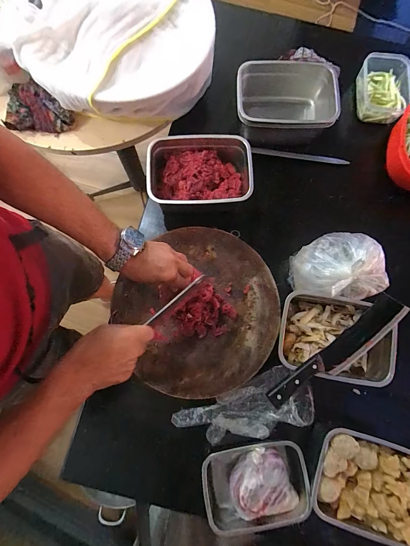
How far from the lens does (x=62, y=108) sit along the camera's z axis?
0.59m

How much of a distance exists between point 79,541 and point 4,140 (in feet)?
4.40

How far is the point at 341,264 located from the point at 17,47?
73.1cm

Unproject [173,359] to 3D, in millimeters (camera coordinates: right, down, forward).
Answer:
(-62, 170, 549)

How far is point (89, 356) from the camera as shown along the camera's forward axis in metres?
0.37

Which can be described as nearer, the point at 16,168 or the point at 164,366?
the point at 16,168

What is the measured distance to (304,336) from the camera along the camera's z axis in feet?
1.83

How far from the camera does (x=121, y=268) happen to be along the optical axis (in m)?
0.45

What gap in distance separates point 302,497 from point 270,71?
851 millimetres

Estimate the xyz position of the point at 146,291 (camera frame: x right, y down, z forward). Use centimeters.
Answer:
(-11.7, 3.7, 56.1)

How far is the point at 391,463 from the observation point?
1.540 ft

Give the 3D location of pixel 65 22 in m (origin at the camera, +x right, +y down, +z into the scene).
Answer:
(-0.253, -0.455, 0.506)

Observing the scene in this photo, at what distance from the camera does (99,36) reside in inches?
20.04

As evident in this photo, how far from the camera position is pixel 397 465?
46.5 centimetres

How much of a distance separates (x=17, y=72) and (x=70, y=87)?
0.20 meters

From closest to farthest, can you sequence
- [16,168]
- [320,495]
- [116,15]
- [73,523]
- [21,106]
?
[16,168]
[320,495]
[116,15]
[21,106]
[73,523]

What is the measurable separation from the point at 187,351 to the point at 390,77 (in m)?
0.78

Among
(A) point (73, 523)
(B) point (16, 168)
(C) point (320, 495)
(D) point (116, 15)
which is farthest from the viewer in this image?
(A) point (73, 523)

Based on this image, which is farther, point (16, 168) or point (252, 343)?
point (252, 343)

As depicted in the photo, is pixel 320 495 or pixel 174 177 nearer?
pixel 320 495

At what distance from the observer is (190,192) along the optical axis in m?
0.60

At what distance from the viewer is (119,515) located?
96.7cm

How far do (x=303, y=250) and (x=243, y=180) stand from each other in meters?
0.21
